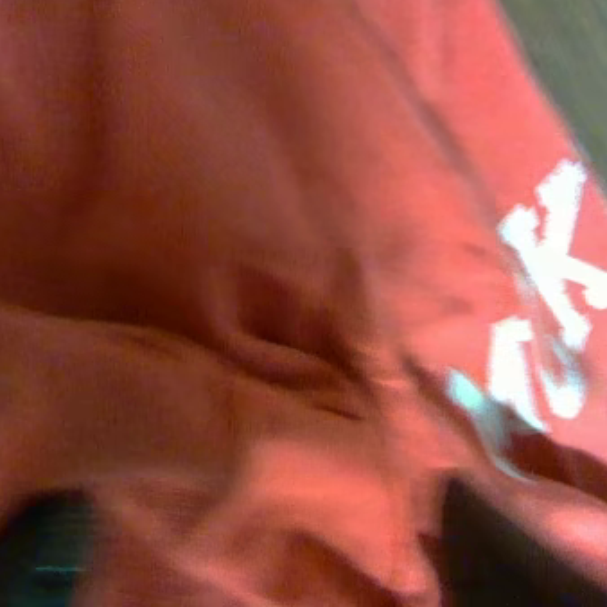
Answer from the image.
Question: Side of the fabric at (108, 264) with respect to the end effector: left or right?
Answer: left

